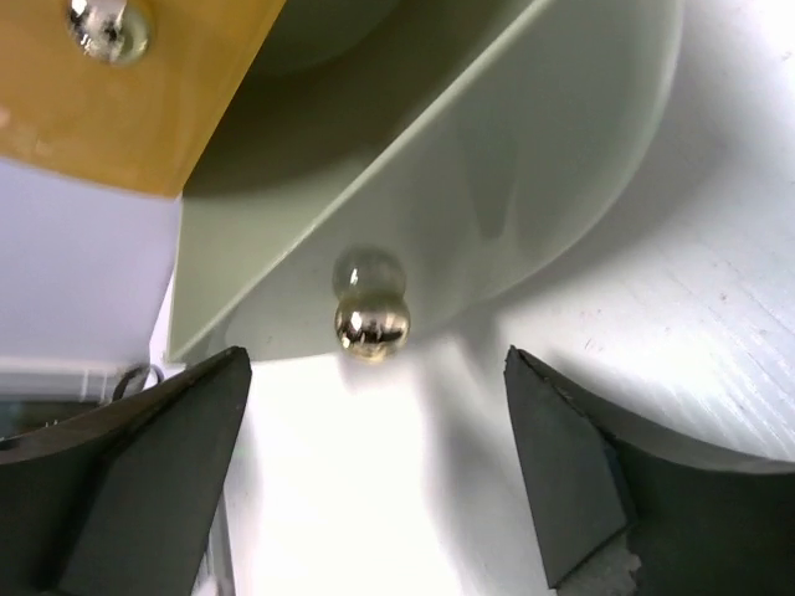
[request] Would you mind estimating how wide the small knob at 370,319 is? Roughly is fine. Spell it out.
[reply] two centimetres
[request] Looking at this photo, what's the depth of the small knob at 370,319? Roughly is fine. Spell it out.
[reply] fourteen centimetres
